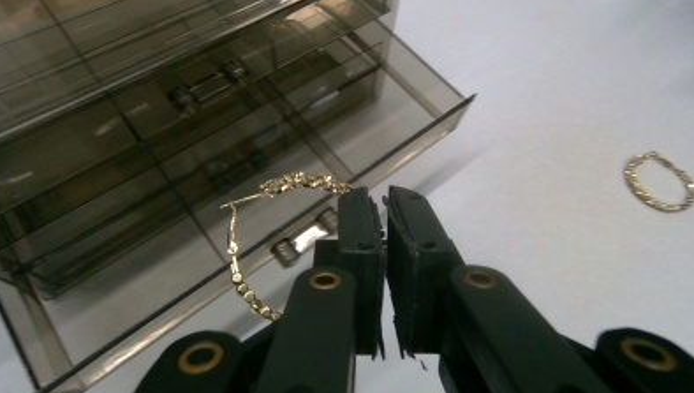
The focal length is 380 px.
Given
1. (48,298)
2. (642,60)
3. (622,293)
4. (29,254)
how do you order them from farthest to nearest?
(642,60) → (622,293) → (48,298) → (29,254)

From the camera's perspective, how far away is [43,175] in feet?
0.467

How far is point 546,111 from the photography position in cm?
28.4

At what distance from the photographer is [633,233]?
24.0 centimetres

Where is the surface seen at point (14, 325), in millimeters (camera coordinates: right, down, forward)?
(-124, 48, 138)

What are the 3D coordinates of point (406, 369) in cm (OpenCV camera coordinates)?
(3.0, 8.8, 19.4)

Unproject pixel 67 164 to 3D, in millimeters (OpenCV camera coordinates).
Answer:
(-109, -12, 146)

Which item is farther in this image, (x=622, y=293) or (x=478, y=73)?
(x=478, y=73)

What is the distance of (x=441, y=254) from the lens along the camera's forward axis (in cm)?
7.5

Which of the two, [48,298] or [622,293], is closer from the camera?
[48,298]

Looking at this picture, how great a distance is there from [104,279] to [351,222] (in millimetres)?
182

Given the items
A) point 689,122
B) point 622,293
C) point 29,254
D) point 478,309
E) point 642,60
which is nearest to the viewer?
point 478,309

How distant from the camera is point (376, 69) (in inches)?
9.64

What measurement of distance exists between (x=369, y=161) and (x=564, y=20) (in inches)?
9.25

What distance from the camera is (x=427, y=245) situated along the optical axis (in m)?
0.078

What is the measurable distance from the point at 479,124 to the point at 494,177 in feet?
0.143

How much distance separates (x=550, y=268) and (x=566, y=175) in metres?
0.071

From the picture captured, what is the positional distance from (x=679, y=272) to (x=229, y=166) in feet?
0.890

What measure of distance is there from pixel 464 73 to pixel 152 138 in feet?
0.755

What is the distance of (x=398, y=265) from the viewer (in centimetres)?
8.3

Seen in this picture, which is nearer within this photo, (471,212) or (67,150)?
(67,150)

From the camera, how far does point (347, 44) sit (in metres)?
0.209

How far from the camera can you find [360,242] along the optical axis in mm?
78
